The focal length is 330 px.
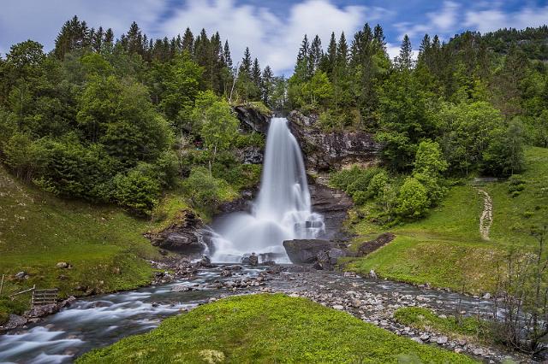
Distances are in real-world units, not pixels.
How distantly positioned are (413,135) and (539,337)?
48.8m

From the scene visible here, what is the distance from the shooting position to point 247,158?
64.6 metres

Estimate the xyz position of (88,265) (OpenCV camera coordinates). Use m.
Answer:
(-13.35, 6.01, 23.44)

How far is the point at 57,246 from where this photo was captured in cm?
2639

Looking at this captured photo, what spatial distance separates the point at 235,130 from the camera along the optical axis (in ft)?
195

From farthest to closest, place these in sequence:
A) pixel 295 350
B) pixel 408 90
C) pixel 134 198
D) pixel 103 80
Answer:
pixel 408 90 > pixel 103 80 > pixel 134 198 > pixel 295 350

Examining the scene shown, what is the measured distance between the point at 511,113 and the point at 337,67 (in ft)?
117

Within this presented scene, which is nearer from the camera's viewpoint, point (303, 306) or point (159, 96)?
point (303, 306)

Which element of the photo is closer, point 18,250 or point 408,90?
point 18,250

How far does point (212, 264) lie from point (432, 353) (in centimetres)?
2771

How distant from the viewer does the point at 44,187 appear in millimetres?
33312

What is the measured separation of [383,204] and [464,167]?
51.1 ft

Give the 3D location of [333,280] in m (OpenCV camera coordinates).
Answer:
(5.10, 8.47, 27.88)

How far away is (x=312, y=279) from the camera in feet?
93.1

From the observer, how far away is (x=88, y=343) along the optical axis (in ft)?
47.7

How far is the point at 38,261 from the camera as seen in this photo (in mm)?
22016

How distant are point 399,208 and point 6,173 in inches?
1772

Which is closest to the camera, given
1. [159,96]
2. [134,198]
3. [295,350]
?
[295,350]

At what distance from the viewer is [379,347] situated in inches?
438

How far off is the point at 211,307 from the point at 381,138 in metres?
46.4

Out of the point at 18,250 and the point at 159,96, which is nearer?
the point at 18,250

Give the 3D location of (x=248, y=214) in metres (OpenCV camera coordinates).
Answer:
(-4.19, 5.32, 53.97)

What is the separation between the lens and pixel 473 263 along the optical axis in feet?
84.2
